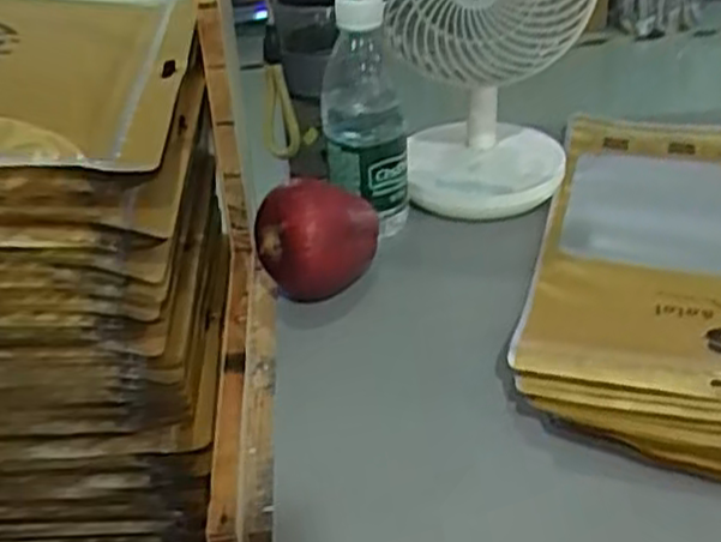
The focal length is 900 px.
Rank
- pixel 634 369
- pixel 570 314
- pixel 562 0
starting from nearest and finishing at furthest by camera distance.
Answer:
pixel 634 369
pixel 570 314
pixel 562 0

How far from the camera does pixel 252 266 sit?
661mm

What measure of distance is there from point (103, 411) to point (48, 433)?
0.037 metres

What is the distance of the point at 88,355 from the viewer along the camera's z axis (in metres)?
0.470

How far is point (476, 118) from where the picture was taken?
28.67 inches

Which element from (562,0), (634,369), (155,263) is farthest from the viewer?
(562,0)

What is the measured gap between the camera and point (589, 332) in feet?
1.758

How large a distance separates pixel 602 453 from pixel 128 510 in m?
0.273

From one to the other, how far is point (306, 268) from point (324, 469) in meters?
0.140

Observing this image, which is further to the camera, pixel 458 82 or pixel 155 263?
pixel 458 82

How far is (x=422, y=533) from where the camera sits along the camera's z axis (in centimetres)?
49.7

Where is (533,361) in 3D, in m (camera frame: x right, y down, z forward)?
(0.096, 0.050, 0.504)

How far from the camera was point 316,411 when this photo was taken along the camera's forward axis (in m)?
0.544

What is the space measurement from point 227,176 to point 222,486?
24.1 cm

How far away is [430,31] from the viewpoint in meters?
0.655

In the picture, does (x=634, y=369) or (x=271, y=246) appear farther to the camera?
(x=271, y=246)

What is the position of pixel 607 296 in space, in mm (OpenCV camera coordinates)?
(160, 17, 586)

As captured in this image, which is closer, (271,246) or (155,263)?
(155,263)

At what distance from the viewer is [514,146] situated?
741 mm

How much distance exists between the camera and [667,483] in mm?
465

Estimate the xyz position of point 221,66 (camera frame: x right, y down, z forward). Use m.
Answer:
(-0.091, -0.134, 0.590)

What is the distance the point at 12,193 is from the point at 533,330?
0.298 metres

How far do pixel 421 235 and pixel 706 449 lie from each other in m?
0.277
